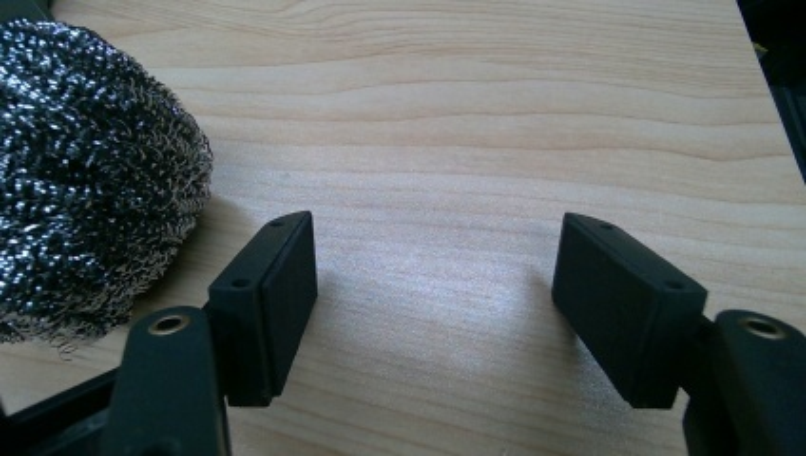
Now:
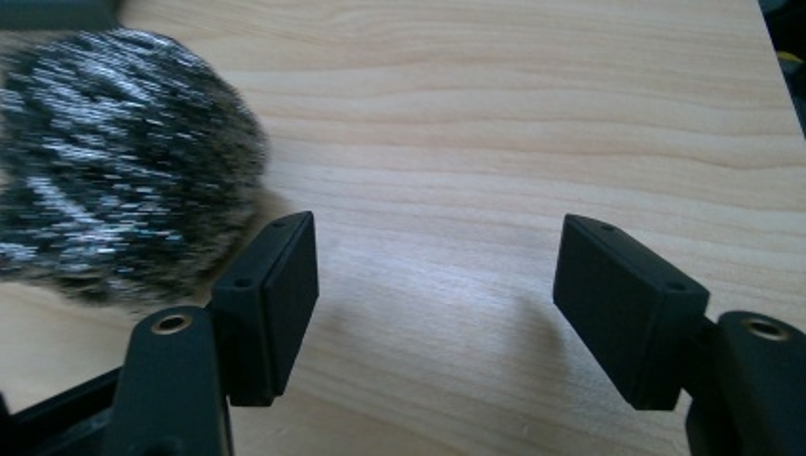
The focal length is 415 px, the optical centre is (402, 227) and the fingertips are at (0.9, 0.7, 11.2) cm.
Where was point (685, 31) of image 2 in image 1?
[659, 17]
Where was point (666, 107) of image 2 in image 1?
[642, 97]
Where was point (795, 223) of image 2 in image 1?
[778, 216]
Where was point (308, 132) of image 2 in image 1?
[263, 132]
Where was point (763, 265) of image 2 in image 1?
[748, 262]
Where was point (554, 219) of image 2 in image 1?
[531, 220]
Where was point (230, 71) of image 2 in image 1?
[176, 68]
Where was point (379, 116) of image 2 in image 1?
[340, 114]
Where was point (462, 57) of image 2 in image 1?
[429, 49]
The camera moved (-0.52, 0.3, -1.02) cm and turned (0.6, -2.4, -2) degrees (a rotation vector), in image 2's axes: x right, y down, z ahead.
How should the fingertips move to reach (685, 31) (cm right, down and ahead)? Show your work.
Same point in image 1: (659, 17)
Lens distortion: small
Without the rotation = (659, 17) rotated by (-0.6, 2.4, 2) degrees = (690, 26)
Disparity in x = 690 - 685 = 5 px, too small to triangulate
Estimated depth ≈ 17.1 cm
Right of the camera ≈ 11.8 cm
Down from the camera ≈ -8.2 cm
From the fingertips = (right, down, depth) - fingertips = (11.8, -8.2, 17.1) - (0.9, 0.7, 11.2) = (10.9, -8.9, 5.9) cm
Between the fingers? no
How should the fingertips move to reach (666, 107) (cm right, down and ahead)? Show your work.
Same point in image 1: (642, 97)
Lens distortion: small
Without the rotation = (642, 97) rotated by (-0.6, 2.4, 2) degrees = (669, 107)
Disparity in x = 669 - 666 = 3 px, too small to triangulate
Estimated depth ≈ 15.0 cm
Right of the camera ≈ 9.7 cm
Down from the camera ≈ -4.4 cm
From the fingertips = (right, down, depth) - fingertips = (9.7, -4.4, 15.0) - (0.9, 0.7, 11.2) = (8.8, -5.1, 3.8) cm
Between the fingers? no
